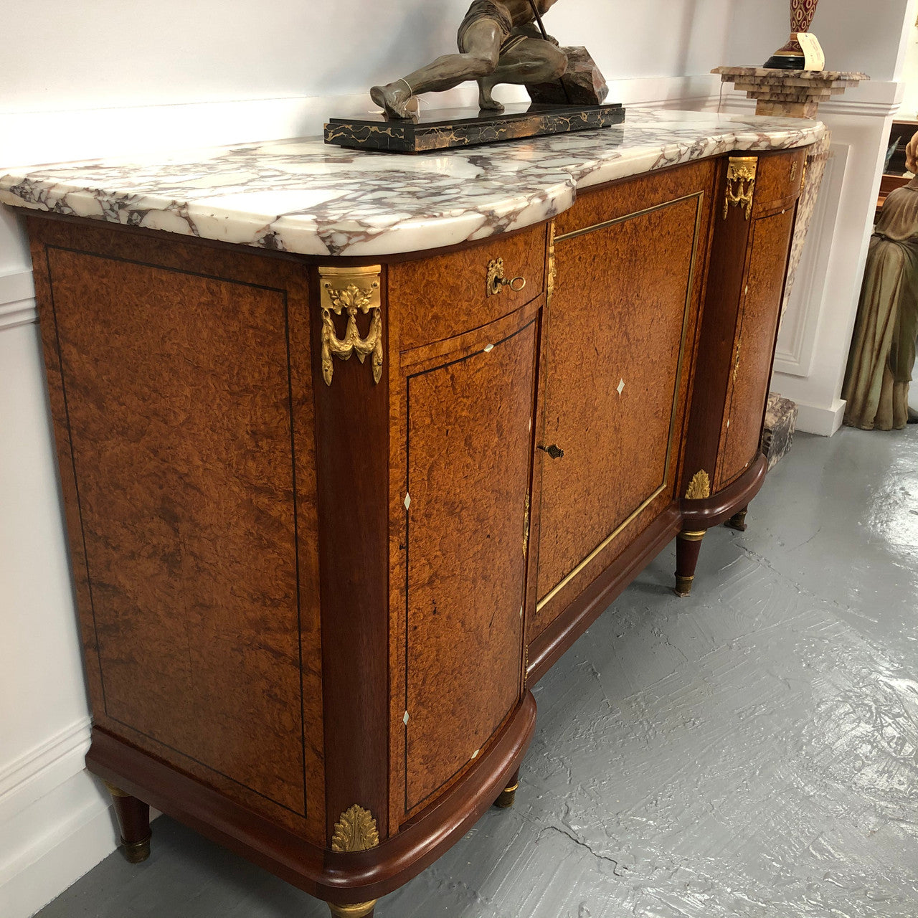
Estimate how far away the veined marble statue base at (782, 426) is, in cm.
364.8
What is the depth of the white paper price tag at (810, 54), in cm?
327.1
